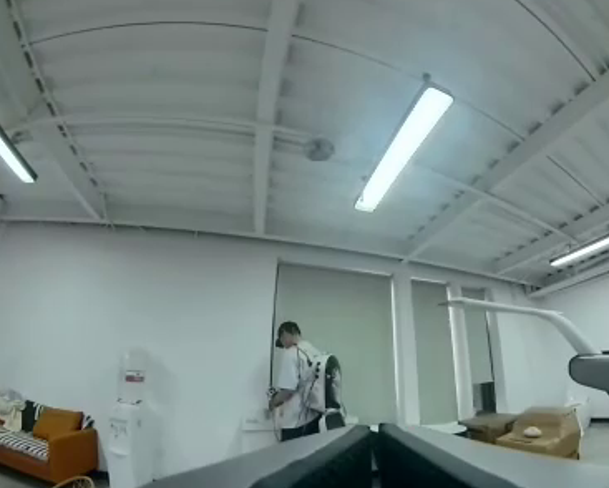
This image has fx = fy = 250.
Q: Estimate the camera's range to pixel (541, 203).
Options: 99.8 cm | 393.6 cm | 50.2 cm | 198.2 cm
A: 198.2 cm
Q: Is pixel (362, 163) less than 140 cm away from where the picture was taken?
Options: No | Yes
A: No
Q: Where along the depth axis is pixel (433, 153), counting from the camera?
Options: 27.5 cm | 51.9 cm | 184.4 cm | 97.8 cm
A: 184.4 cm
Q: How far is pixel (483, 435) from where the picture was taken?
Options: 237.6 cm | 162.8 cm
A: 162.8 cm
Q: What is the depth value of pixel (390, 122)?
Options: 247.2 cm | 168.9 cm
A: 168.9 cm
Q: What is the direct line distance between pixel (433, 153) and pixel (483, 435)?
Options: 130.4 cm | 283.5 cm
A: 283.5 cm
